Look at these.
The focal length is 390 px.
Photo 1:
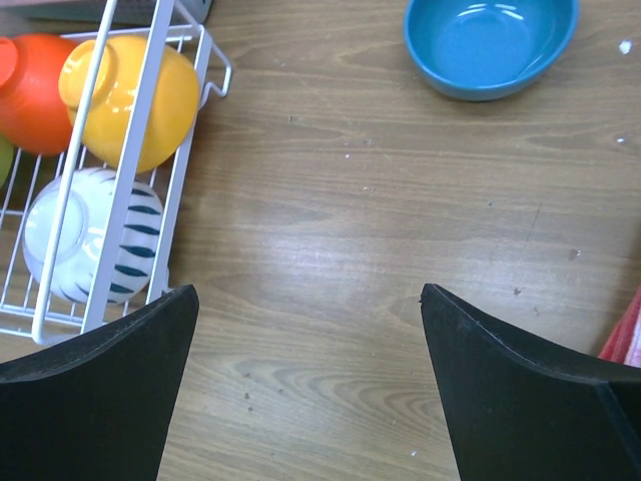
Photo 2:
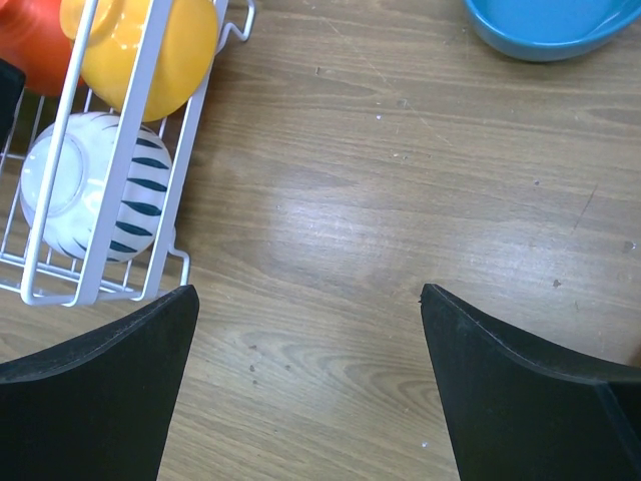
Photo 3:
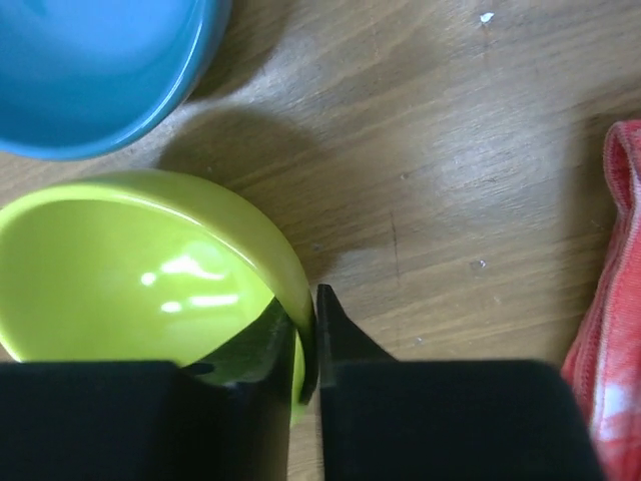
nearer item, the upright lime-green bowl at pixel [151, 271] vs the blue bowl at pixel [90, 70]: the blue bowl
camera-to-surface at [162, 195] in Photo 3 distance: 10.1 centimetres
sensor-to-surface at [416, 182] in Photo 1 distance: 31.6 centimetres
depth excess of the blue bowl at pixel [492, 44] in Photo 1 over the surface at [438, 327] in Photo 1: 18.4 centimetres
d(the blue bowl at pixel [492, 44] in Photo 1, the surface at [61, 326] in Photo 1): 46.4 centimetres
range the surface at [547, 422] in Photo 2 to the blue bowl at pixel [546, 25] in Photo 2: 29.3 centimetres
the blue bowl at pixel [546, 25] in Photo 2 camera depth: 26.6 centimetres
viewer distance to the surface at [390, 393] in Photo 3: 3.2 centimetres
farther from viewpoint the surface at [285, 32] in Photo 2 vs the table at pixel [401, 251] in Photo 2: the surface at [285, 32] in Photo 2
